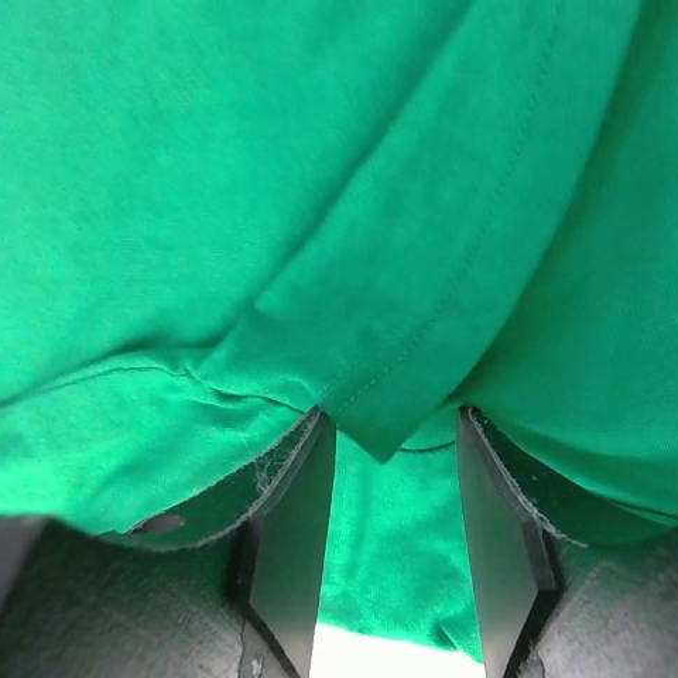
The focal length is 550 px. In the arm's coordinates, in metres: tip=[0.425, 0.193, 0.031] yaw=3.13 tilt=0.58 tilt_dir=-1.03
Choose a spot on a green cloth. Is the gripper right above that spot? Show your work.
Green cloth: pixel (565, 218)
Where the gripper would land: (404, 403)
Offset right in the picture ≈ 0.038 m
Offset up in the picture ≈ 0.052 m
Picture right, in the arm's axes = (cos(yaw), sin(yaw)) = (cos(3.13), sin(3.13)) = (-1.000, 0.012)
Picture up, in the arm's axes = (-sin(yaw), cos(yaw)) = (-0.012, -1.000)
Move = offset right × picture right + offset up × picture up = 0.038 × (-1.000, 0.012) + 0.052 × (-0.012, -1.000) = (-0.039, -0.052) m
New position = tip + move = (0.425, 0.193) + (-0.039, -0.052) = (0.386, 0.141) m
Length of the move = √((-0.039)² + (-0.052)²) = 0.065 m
Lined up (within 0.02 m)? 0.065 ≥ 0.02, so no
